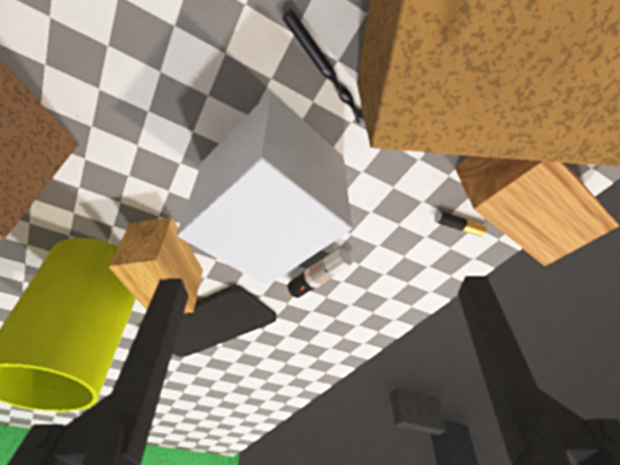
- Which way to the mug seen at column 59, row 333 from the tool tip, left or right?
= left
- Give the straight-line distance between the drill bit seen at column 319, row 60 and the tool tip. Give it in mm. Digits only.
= 142
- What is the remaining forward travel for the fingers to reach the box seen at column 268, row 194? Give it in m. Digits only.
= 0.076
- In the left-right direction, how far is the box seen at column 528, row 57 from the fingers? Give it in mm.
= right by 81
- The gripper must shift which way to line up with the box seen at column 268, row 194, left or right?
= left
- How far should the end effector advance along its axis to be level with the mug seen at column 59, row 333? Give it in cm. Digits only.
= 5.9
